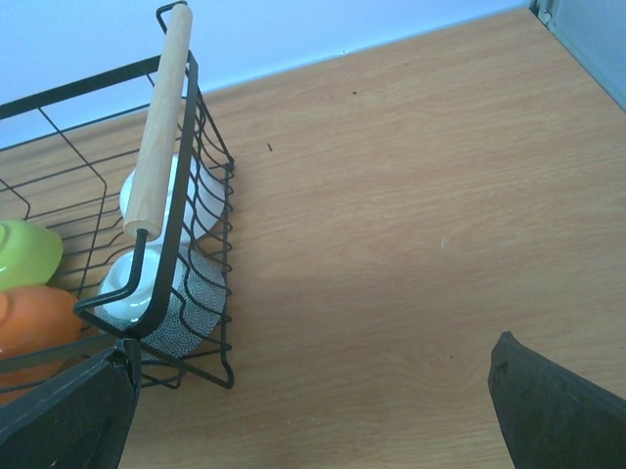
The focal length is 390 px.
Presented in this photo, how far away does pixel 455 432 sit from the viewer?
10.63 inches

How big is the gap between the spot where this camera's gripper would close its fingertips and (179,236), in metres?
0.175

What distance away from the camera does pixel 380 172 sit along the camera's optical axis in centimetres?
43.2

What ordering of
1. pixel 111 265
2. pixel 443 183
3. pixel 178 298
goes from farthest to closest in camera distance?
pixel 111 265
pixel 443 183
pixel 178 298

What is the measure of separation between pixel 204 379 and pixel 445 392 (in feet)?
0.664

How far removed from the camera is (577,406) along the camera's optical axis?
0.211 feet

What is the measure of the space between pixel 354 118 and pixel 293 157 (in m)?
0.096

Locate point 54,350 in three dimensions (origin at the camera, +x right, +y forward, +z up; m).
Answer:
(-0.143, 0.212, -0.066)

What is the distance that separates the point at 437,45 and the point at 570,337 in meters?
0.437

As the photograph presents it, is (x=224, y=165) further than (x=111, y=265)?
Yes

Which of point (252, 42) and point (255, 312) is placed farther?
point (252, 42)

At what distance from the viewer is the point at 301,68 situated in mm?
599

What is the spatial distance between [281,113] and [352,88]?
0.348ft

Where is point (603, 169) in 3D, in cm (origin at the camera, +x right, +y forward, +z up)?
(28.1, 36.4, 6.0)

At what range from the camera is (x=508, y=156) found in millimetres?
401

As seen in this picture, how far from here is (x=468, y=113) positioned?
45.3cm

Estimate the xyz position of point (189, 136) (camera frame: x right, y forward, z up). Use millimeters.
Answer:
(-96, 303, 75)

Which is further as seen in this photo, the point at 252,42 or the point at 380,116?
the point at 252,42

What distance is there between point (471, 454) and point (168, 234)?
0.251 m

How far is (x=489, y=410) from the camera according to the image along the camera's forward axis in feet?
0.894

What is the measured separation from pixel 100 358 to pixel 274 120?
1.609ft

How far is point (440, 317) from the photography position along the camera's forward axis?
12.62 inches

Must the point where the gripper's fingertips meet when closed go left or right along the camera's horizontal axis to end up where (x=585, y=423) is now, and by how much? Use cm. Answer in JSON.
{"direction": "right", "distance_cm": 4.5}

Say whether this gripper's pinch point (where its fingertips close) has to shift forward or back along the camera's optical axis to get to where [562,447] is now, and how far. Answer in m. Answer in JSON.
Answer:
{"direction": "back", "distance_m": 0.025}

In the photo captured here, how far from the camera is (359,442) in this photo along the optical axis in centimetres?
28.1

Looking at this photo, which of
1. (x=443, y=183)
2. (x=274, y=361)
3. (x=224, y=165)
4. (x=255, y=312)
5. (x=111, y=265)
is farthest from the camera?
(x=224, y=165)

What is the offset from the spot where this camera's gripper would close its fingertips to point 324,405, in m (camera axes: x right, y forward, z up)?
(0.010, 0.207, -0.103)
